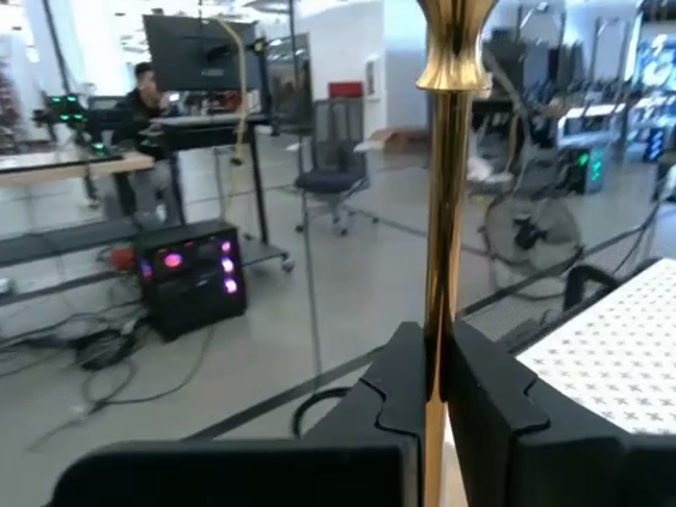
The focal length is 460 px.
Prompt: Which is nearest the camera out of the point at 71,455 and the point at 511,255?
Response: the point at 71,455

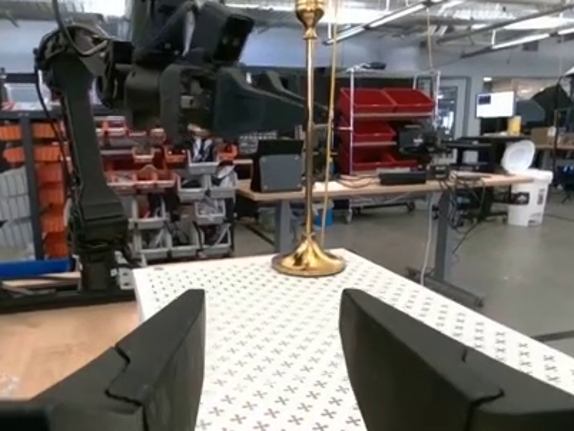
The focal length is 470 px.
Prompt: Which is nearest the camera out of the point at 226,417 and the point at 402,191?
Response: the point at 226,417

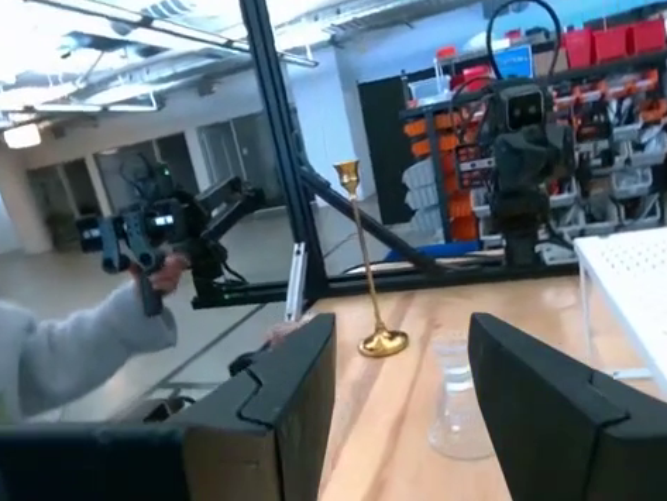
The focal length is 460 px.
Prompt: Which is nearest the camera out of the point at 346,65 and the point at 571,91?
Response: the point at 571,91

